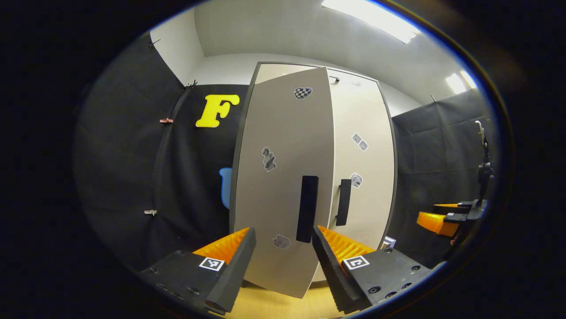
Between the spot at pixel (380, 92) and the spot at pixel (205, 93), how far is it? Give it in m. Digits only. 1.186
How far apart are the spot at pixel (203, 257) and the spot at pixel (237, 74) in real space, point to point? Give it in m. Digits only. 1.451
Give the depth of the spot at pixel (257, 65) relative to the camera. Give it in m. Digits only. 0.458
How far is the spot at pixel (220, 130) from where the picture was taken? Give it in m. Digits only. 0.898
Measure how far the spot at pixel (257, 65) and the spot at pixel (220, 130) are from each other. Give it in m. Digits only. 0.587
Is the gap between the camera and the spot at pixel (237, 74) smaller than 2 m? yes
Compute the depth of the spot at pixel (203, 257) in camera coordinates. Give it in m. Digits only. 0.065
